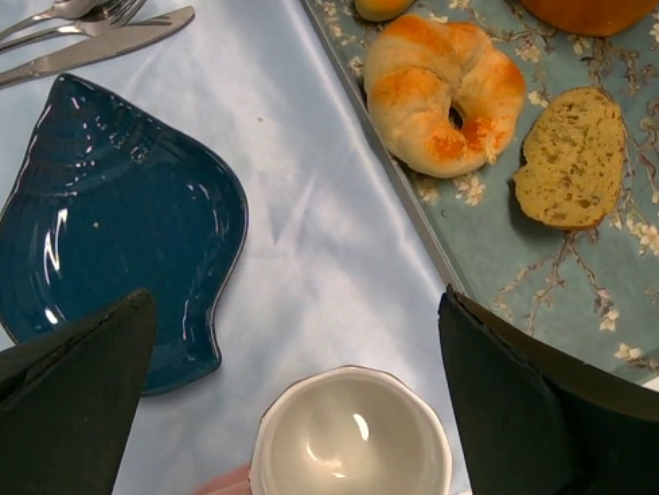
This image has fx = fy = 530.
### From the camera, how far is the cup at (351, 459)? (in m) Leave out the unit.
0.312

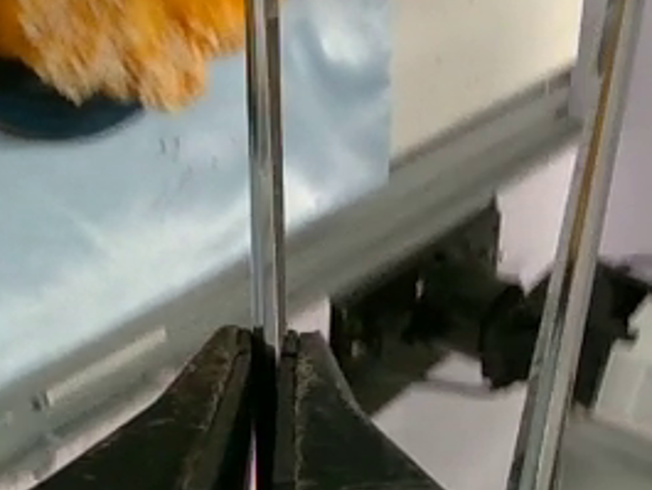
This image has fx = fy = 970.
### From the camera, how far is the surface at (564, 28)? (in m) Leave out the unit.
0.738

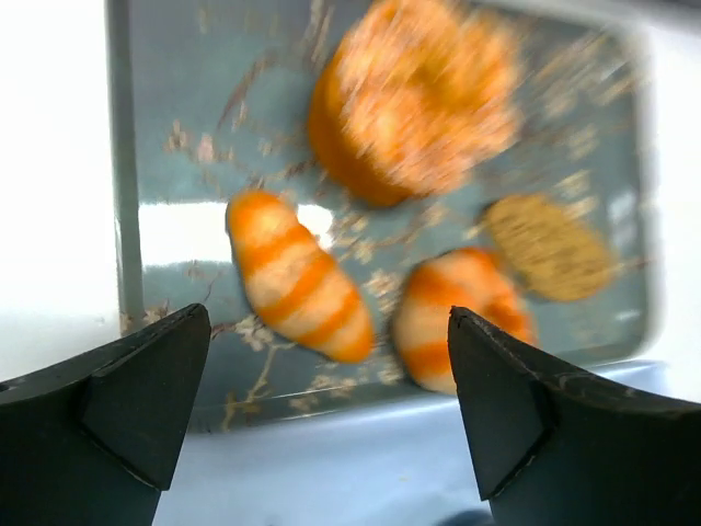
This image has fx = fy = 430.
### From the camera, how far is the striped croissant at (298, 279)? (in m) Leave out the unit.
0.255

